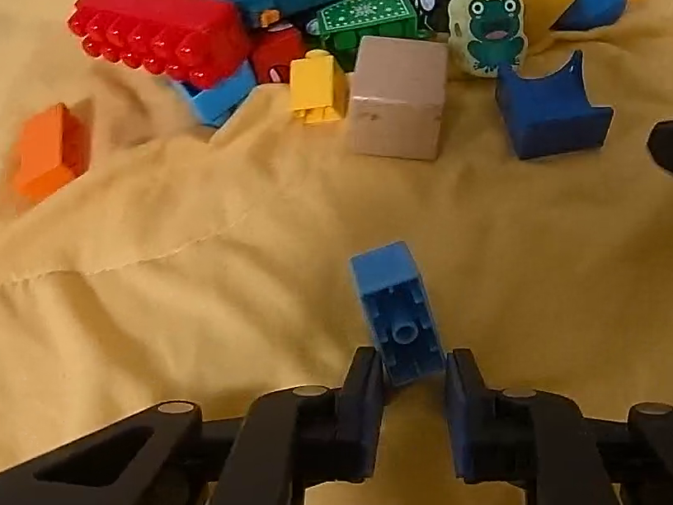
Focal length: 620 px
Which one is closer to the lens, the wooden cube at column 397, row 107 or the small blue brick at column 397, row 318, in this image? The small blue brick, by the look of it.
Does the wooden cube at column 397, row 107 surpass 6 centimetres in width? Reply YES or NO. NO
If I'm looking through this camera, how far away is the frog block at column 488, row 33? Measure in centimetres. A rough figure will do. I'd say 20 centimetres.
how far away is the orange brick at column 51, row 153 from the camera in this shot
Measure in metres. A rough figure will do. The camera is 0.18 metres from the orange brick at column 51, row 153.
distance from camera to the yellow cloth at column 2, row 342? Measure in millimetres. Maybe 155 millimetres.
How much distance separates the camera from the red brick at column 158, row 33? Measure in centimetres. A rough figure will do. Roughly 18 centimetres.
